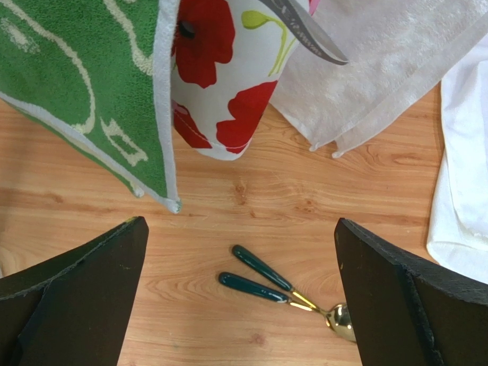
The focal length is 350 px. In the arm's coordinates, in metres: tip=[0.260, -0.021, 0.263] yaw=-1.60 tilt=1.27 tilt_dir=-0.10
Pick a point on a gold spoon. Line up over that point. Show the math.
Gold spoon: at (337, 317)
Spot straight below the gripper: (193, 285)
Error right in the image ≈ 0.170 m
Error up in the image ≈ -0.032 m
Image right, in the arm's axes = (cos(yaw), sin(yaw)) = (cos(-1.60), sin(-1.60)) = (-0.029, -1.000)
Image up, in the arm's axes = (-sin(yaw), cos(yaw)) = (1.000, -0.029)
Move = error right · image right + error up · image up = 0.170 · (-0.029, -1.000) + (-0.032) · (1.000, -0.029) = (-0.037, -0.169) m
Target = tip + move = (0.260, -0.021) + (-0.037, -0.169) = (0.223, -0.190) m
Distance to move = √((-0.037)² + (-0.169)²) = 0.173 m
Lined up before moving (within 0.02 m)? 0.173 ≥ 0.02, so no
